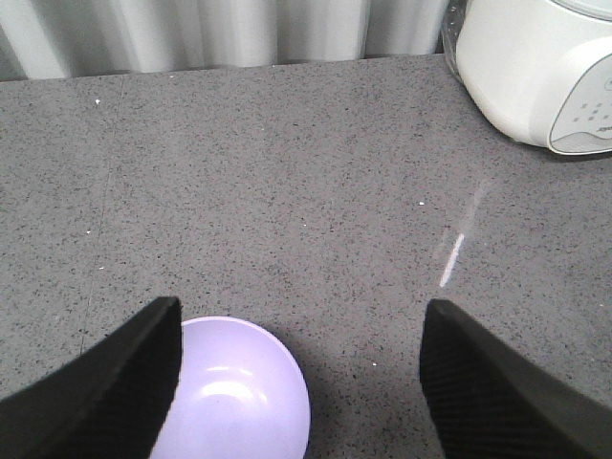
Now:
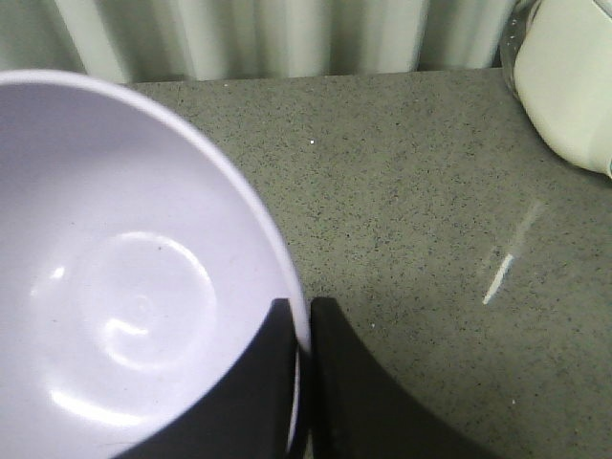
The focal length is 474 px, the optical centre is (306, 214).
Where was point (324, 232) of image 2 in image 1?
[278, 217]
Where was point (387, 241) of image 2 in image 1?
[342, 222]
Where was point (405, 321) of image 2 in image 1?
[363, 298]
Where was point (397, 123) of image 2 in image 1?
[346, 109]
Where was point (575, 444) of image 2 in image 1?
hidden
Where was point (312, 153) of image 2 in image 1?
[263, 140]
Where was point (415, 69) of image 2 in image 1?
[361, 57]
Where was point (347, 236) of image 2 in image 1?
[302, 219]
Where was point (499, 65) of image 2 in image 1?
[441, 51]
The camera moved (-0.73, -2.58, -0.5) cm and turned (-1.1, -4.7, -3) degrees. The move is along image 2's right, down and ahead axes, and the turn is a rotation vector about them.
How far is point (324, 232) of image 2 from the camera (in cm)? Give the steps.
In image 1: (278, 217)
Lens distortion: small
Corrected for the turn = (278, 217) rotated by (1.1, 4.7, 3) degrees = (317, 207)
Shift in y = 207 − 232 = -25 px
Pixels from centre = 207 − 214 = -7 px
Depth = (focal length × move down − pixels from centre × move ahead) ÷ shift = (474 × (-2.58) − (-7) × (-0.5)) ÷ (-25) = (-1222.92 − 3.5) ÷ (-25) = -1226.42 ÷ (-25) = 49.1 cm
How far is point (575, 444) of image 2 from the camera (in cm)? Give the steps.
In image 1: hidden, so can't triangulate
Depth by eye ≈ 36.5 cm
